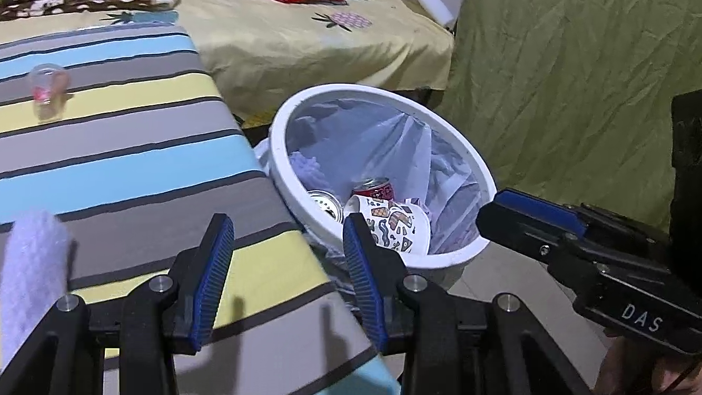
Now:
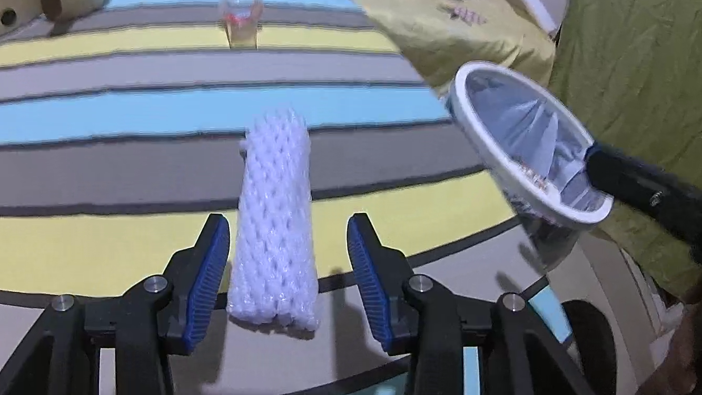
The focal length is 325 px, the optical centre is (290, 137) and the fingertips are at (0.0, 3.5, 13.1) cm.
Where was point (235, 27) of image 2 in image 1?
[41, 102]
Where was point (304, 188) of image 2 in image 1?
[53, 282]
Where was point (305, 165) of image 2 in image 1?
[58, 256]
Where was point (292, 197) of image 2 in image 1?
[30, 297]
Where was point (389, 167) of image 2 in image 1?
[162, 243]
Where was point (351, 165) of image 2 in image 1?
[119, 245]
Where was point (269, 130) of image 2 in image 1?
[23, 224]
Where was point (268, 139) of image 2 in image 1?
[17, 238]
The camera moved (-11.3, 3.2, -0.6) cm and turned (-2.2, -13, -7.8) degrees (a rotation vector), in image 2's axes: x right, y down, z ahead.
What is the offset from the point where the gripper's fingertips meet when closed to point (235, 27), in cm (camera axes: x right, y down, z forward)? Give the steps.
Same point in image 1: (41, 102)
Lens distortion: too large to triangulate
Depth ≈ 27.8 cm
Right of the camera ≈ -5.0 cm
Down from the camera ≈ -9.9 cm
Offset = (right, down, depth) - fingertips = (-5.0, -9.9, 27.8) - (0.0, 3.5, 13.1) = (-5.0, -13.4, 14.7) cm
Between the fingers? no
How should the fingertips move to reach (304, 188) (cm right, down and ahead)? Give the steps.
Same point in image 1: (53, 282)
Lens distortion: too large to triangulate
Depth ≈ 15.2 cm
Right of the camera = (x - centre x) × depth / focal length = (304 - 290) × 15.2 / 325 = 0.7 cm
Down from the camera = (y - centre y) × depth / focal length = (188 - 137) × 15.2 / 325 = 2.4 cm
Offset = (right, down, depth) - fingertips = (0.7, 2.4, 15.2) - (0.0, 3.5, 13.1) = (0.7, -1.1, 2.1) cm
Between the fingers? no
